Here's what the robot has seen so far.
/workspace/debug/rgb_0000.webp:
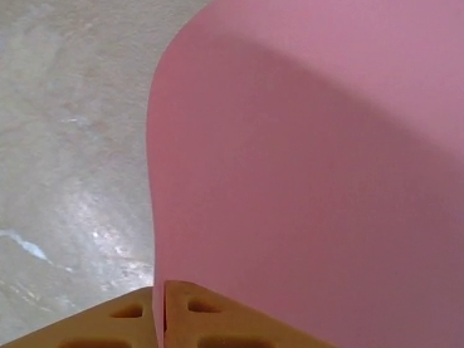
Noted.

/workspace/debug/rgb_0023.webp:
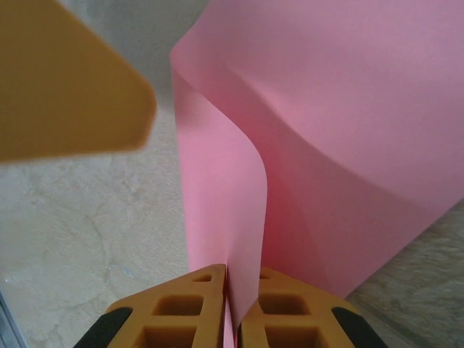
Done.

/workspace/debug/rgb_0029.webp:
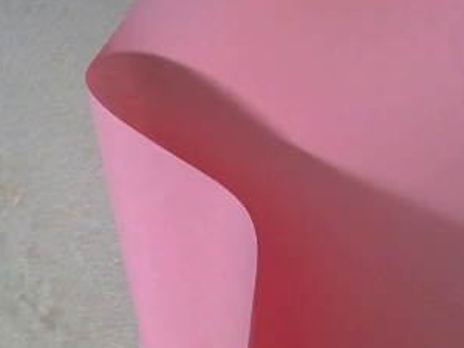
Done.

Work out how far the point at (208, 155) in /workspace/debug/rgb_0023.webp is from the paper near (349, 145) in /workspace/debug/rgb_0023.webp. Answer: 5.1 cm.
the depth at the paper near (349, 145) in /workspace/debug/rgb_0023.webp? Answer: 7.9 cm.
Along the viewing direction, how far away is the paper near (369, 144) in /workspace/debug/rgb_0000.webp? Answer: 11.9 cm.
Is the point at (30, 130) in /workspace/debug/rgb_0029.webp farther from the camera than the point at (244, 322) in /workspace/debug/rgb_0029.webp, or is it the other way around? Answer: The point at (30, 130) in /workspace/debug/rgb_0029.webp.
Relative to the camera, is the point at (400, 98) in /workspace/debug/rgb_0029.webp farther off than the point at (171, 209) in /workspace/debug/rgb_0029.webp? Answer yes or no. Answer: No.
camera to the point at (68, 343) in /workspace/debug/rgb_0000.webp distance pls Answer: 7.1 cm.
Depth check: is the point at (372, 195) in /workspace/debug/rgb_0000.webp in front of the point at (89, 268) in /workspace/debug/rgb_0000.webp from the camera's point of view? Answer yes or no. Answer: Yes.
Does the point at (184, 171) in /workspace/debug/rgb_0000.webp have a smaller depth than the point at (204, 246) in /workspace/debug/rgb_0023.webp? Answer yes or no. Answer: No.
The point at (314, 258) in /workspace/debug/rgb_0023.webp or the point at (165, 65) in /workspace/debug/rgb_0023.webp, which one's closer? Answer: The point at (314, 258) in /workspace/debug/rgb_0023.webp.
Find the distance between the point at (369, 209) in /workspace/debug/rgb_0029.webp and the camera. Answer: 9.9 cm.
